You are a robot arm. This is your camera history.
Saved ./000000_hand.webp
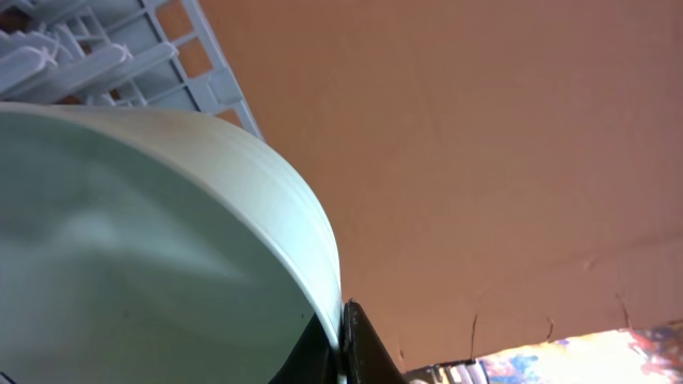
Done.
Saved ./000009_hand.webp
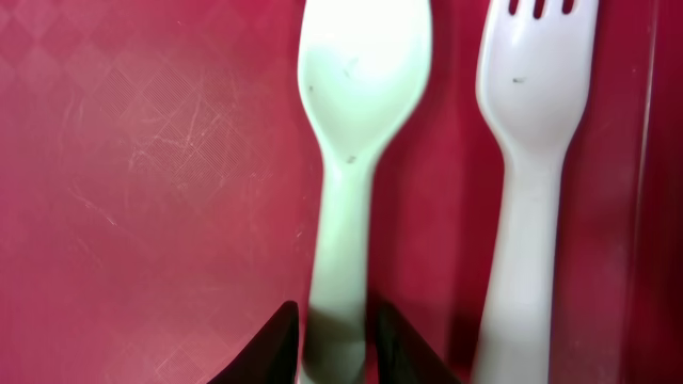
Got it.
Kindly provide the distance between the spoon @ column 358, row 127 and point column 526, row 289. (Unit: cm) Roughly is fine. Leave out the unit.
6
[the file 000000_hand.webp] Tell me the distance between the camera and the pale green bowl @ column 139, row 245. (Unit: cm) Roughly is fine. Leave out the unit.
14
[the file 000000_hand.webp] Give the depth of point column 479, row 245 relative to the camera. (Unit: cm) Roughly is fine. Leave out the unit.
46
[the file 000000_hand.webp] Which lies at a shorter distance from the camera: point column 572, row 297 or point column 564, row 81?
point column 564, row 81
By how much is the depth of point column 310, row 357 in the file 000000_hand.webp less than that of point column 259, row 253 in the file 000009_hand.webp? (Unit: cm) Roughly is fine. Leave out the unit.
4
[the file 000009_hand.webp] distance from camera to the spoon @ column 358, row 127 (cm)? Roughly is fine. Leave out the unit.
8
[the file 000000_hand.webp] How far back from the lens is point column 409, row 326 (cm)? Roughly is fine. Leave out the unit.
52
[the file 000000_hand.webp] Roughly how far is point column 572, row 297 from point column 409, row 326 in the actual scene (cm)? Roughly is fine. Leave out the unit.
23
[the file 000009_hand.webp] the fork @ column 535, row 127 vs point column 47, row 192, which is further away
point column 47, row 192
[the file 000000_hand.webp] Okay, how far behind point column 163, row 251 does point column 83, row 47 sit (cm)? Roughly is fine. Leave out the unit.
11
